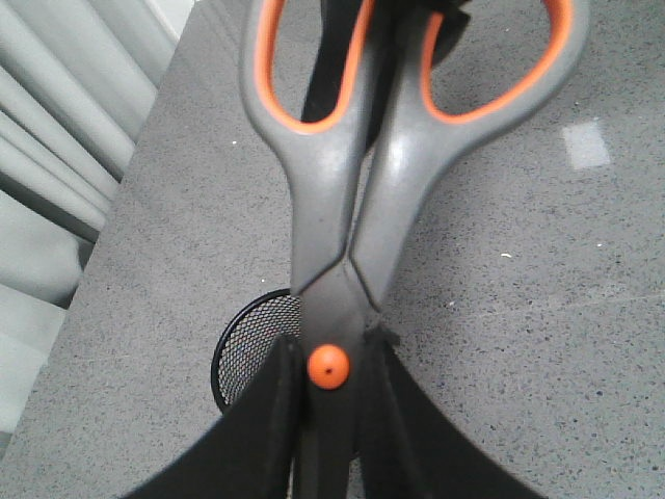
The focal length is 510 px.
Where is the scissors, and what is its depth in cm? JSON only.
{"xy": [336, 392], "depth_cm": 11.3}
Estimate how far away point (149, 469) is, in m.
0.40
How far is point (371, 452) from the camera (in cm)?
9.2
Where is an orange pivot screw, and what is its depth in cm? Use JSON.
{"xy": [328, 366], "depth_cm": 11.3}
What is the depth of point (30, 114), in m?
0.58
